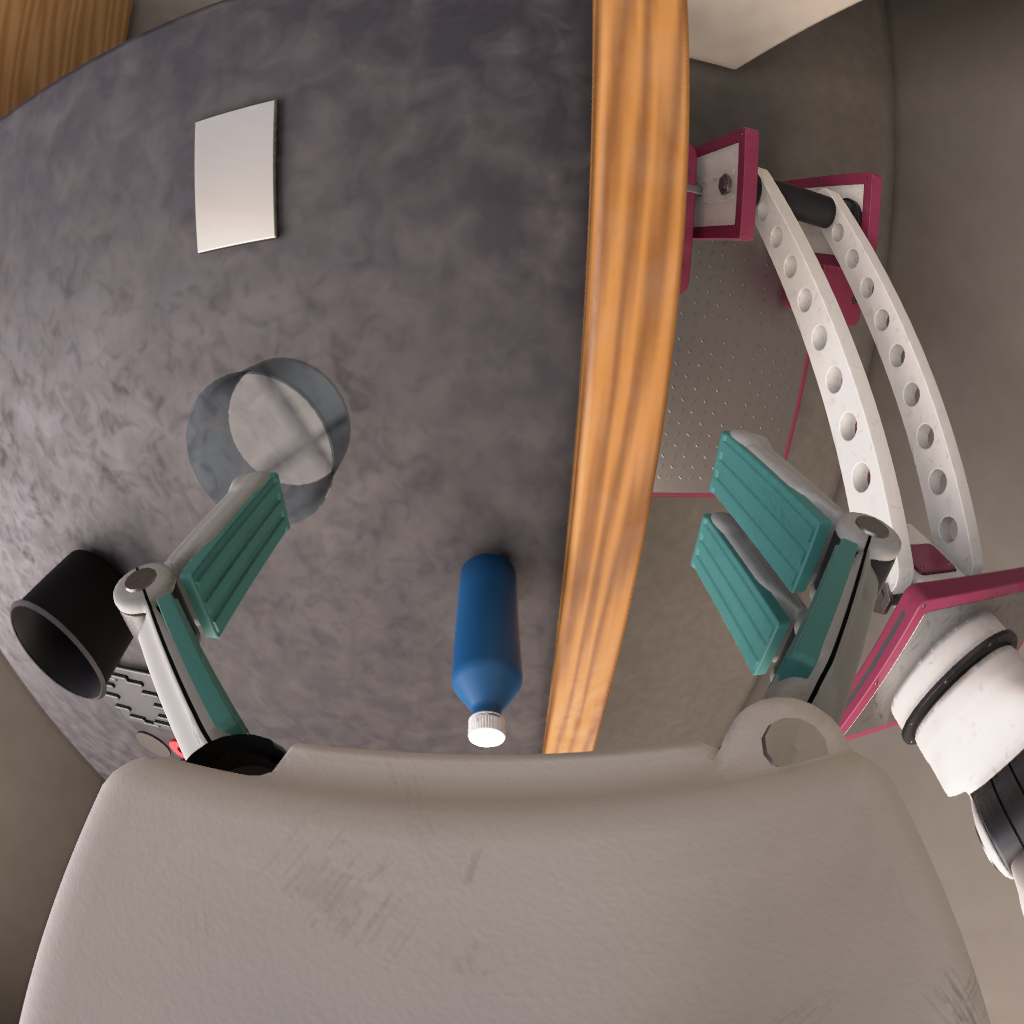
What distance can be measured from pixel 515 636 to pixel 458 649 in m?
0.055

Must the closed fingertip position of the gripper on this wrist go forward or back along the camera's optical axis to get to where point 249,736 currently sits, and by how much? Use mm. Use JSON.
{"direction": "back", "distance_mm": 81}

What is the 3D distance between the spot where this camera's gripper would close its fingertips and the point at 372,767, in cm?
9.4

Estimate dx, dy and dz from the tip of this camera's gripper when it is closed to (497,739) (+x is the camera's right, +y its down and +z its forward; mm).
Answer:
(-7, 187, 232)

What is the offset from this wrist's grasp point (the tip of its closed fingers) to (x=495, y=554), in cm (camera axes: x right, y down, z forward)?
(-1.4, 5.0, 40.1)

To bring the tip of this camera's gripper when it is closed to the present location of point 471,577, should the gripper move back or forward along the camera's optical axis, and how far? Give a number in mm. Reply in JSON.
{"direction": "forward", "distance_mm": 370}

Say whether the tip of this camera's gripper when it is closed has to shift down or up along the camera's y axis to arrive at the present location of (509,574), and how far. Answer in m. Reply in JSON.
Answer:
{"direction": "down", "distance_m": 0.070}

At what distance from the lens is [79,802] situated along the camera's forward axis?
227.8cm

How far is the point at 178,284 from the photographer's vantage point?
0.365m

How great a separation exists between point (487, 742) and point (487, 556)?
0.214 metres

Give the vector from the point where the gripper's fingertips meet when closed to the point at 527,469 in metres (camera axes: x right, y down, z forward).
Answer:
(0.020, -0.039, 0.355)

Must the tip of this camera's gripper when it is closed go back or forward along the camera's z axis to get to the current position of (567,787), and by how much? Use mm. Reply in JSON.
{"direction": "back", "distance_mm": 91}

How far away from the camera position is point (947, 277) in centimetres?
80.6

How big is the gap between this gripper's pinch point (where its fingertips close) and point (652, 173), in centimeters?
34.7

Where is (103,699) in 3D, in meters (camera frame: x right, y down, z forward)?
(-0.860, 0.395, 0.708)

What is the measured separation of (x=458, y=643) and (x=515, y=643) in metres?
0.052

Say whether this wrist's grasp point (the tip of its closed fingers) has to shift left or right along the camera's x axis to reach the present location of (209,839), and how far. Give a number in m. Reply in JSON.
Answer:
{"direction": "left", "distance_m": 0.020}

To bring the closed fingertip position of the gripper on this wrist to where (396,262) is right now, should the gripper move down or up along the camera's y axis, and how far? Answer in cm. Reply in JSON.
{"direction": "up", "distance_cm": 21.5}

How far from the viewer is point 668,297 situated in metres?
0.368

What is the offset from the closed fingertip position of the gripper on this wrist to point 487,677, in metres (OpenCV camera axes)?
(-0.016, 0.142, 0.258)
